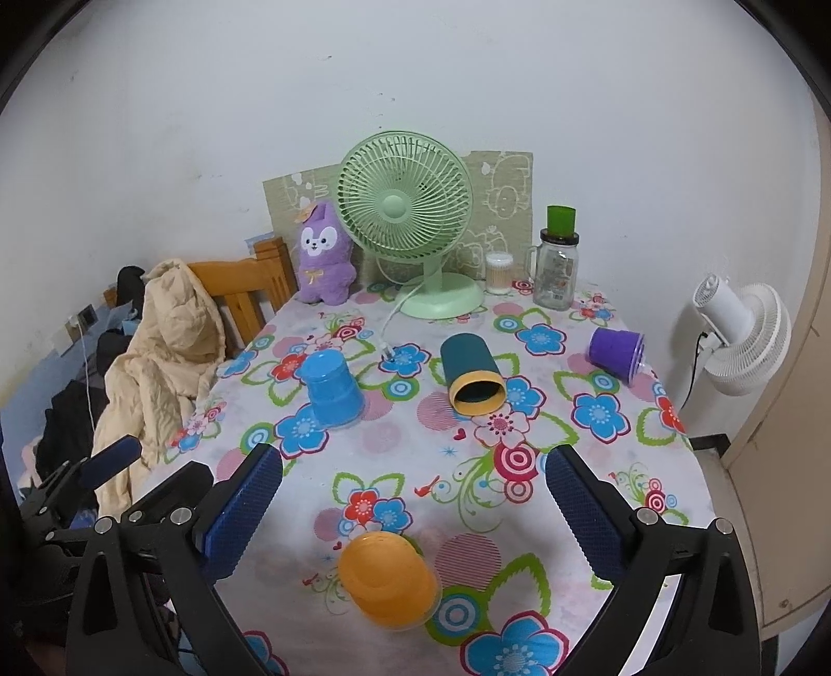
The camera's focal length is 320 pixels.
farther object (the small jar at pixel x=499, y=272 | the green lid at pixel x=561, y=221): The small jar.
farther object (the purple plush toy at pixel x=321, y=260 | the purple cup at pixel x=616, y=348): The purple plush toy.
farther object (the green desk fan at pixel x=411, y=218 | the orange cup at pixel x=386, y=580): The green desk fan.
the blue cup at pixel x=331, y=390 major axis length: 0.093 metres.
